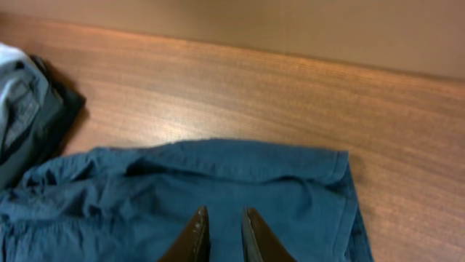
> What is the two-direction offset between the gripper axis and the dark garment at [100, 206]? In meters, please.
0.156m left; 0.128m down
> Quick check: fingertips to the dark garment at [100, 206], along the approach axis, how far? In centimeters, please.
roughly 14.4cm
